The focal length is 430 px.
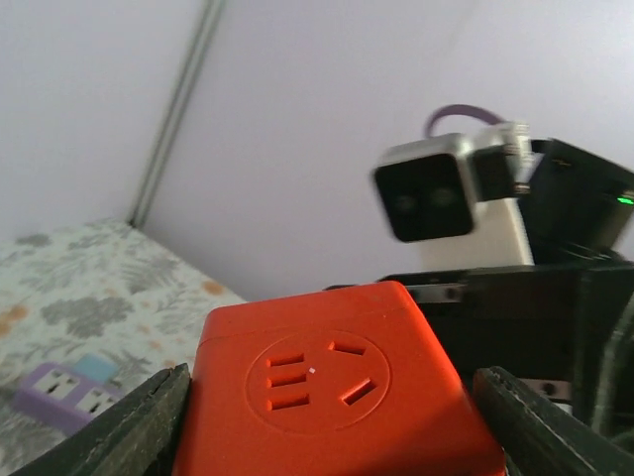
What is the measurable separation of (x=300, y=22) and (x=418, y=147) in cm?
67.5

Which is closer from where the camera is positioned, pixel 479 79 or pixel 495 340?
pixel 495 340

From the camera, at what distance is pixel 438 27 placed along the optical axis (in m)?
0.699

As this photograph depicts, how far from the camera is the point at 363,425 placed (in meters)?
0.084

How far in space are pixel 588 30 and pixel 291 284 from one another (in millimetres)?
658

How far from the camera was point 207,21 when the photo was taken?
80.6 centimetres

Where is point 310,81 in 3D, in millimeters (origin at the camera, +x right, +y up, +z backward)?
(-11, 284, -780)

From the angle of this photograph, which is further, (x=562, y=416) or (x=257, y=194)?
(x=257, y=194)

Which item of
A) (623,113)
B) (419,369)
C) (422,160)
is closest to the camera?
(419,369)

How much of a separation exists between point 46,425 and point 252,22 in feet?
2.321

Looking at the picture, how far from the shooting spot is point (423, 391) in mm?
89

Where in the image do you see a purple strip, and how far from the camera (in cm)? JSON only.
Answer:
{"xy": [65, 389], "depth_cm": 47.0}

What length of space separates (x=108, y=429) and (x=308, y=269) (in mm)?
784

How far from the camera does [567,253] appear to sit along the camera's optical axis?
0.232 m

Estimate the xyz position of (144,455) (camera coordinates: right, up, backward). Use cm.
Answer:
(-2.9, -3.6, -7.2)

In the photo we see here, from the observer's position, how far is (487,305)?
185 mm

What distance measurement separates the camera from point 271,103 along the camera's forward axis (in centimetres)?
81.0

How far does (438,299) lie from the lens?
0.657 feet

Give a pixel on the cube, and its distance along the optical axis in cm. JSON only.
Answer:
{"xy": [338, 392], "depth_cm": 9.2}
